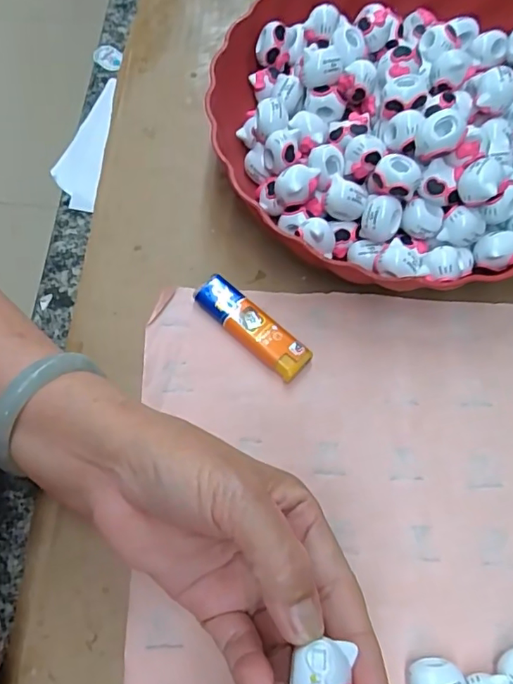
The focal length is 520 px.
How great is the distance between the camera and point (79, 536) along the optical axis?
0.263m

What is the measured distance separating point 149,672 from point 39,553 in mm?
84

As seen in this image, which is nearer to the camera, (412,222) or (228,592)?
(228,592)

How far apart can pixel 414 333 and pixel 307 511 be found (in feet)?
0.525

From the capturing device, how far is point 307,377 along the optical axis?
12.30 inches

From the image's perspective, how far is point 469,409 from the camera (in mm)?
314

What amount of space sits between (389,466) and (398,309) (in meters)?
0.098

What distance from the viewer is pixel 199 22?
16.83 inches

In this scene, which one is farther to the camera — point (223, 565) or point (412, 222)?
point (412, 222)

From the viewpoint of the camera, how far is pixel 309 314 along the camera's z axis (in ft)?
1.083

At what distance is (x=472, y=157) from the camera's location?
315 millimetres

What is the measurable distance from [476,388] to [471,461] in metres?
0.045

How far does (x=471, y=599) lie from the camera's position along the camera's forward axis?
10.70 inches

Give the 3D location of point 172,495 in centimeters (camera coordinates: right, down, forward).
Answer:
(-3.2, 5.8, 18.8)

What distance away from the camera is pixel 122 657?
242mm

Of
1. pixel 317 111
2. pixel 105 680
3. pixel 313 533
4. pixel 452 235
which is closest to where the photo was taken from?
pixel 313 533

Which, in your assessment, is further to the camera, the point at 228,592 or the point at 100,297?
the point at 100,297

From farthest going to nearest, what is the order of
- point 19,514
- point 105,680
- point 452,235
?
1. point 452,235
2. point 19,514
3. point 105,680

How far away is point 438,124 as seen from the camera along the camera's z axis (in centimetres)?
30.5

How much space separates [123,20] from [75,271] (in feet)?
0.754

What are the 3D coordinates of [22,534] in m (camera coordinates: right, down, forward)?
(-0.132, 0.109, 0.270)

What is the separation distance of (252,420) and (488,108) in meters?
0.232

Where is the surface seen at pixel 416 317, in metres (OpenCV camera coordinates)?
(0.097, -0.013, 0.334)
